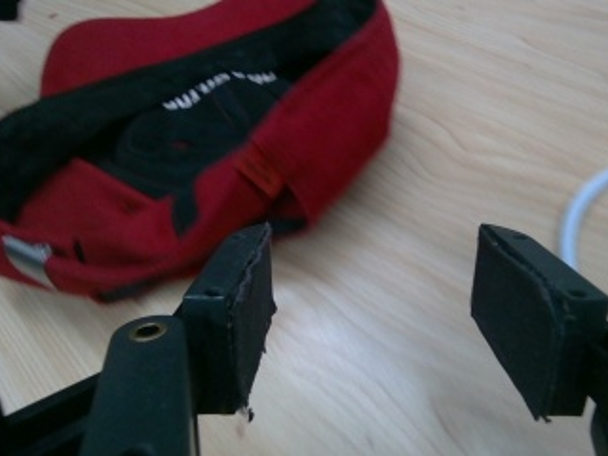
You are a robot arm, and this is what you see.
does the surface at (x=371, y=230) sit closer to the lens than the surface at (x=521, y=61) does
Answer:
Yes
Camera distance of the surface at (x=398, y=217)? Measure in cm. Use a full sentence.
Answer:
The surface at (x=398, y=217) has a depth from the camera of 18.8 cm.
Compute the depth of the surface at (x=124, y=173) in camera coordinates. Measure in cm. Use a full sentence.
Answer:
From the viewpoint of this photo, the surface at (x=124, y=173) is 22.8 cm away.
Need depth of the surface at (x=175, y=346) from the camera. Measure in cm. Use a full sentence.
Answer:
The scene depth at the surface at (x=175, y=346) is 6.5 cm.
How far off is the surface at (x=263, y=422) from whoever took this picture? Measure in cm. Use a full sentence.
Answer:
The camera sees the surface at (x=263, y=422) at a depth of 14.7 cm.
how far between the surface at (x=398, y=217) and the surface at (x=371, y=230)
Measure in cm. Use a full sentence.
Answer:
As the crow flies, the surface at (x=398, y=217) to the surface at (x=371, y=230) is 1.4 cm.
